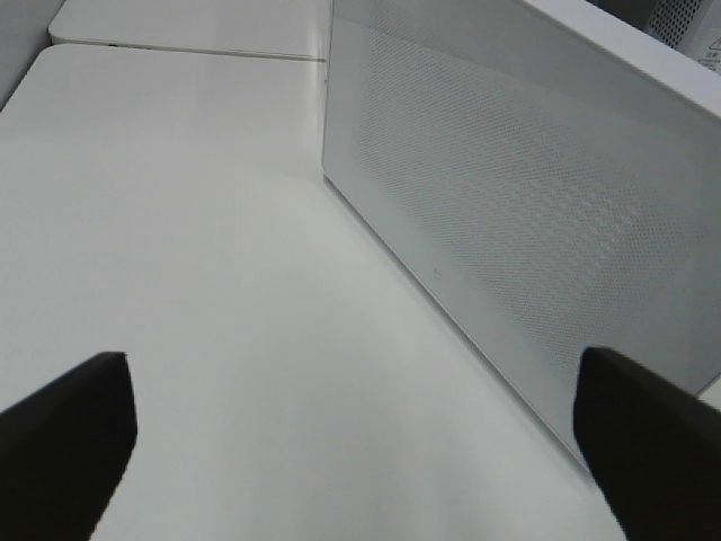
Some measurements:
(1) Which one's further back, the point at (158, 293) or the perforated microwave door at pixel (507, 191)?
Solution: The point at (158, 293)
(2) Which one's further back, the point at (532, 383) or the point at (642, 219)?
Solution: The point at (532, 383)
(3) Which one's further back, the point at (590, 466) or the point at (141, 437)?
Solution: The point at (141, 437)
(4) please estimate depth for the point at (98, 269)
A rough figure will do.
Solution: 429 millimetres
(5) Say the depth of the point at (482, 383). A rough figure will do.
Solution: 391 millimetres
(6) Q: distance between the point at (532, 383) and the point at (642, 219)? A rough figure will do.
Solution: 153 millimetres
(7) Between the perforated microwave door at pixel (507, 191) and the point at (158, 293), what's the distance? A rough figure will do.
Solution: 264 millimetres
